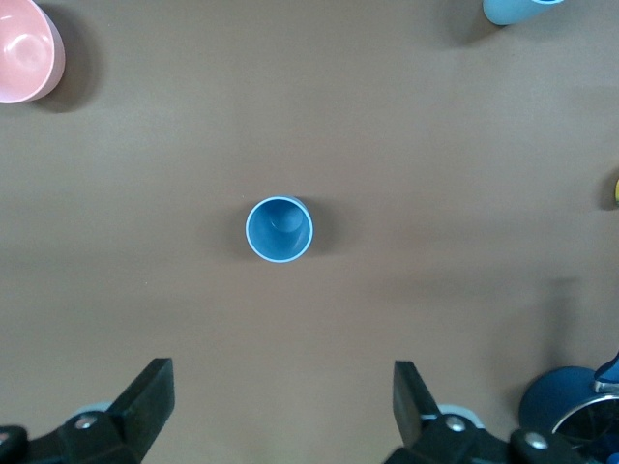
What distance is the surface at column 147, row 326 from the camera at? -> 582 mm
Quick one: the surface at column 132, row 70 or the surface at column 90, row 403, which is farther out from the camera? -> the surface at column 90, row 403
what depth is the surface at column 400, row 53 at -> 490 mm
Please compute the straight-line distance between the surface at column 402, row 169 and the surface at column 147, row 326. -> 454 mm
